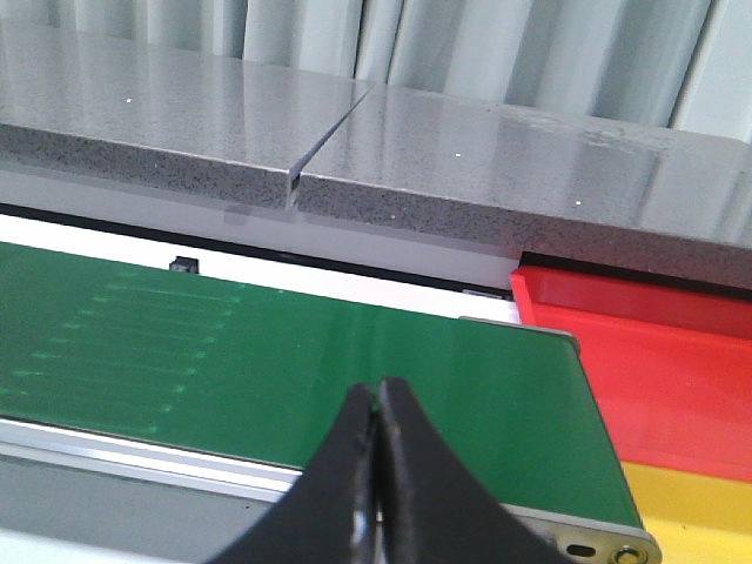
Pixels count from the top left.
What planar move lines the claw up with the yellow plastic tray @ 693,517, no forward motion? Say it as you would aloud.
Right by eighteen centimetres / down by seventeen centimetres.
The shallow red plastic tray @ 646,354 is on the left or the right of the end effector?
Right.
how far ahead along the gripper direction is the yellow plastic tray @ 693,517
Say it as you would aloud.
Fifteen centimetres.
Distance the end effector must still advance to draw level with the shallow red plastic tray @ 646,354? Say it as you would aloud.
Thirty-three centimetres.
